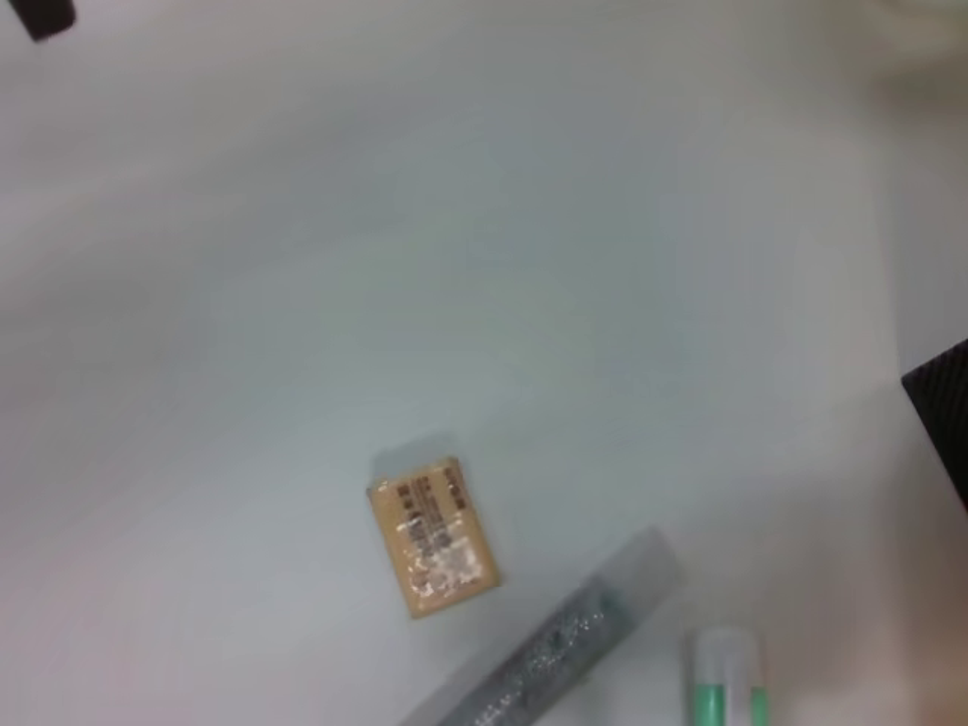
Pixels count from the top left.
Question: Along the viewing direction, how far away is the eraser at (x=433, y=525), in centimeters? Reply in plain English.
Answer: In camera coordinates, the eraser at (x=433, y=525) has a depth of 21.2 centimeters.

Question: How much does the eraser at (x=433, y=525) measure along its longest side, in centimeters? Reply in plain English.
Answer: Along its longest axis, the eraser at (x=433, y=525) measures 3.2 centimeters.

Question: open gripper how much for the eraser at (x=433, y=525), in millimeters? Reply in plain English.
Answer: The true width of the eraser at (x=433, y=525) is 22 millimeters.

